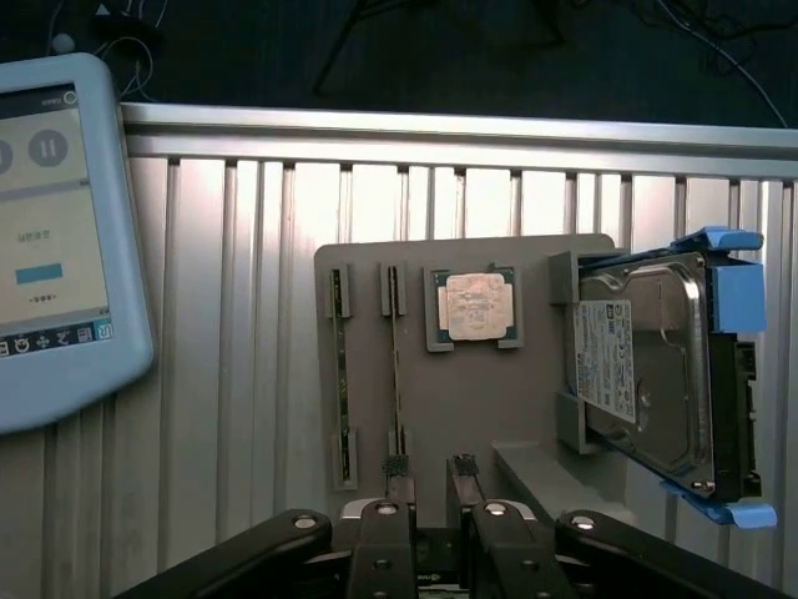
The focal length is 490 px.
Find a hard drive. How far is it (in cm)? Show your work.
Pixel: (666, 371)
Edges: (665, 477), (670, 249)
Size in the image = sqrt((670 - 665)**2 + (477 - 249)**2) = 228 px
Physical size ~ 10.3 cm
Depth = focal length * physical size / size in the image = 490 * 10.3 / 228 = 22.1 cm
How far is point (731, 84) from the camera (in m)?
1.189
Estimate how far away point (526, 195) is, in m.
0.346
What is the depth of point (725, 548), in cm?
34.9
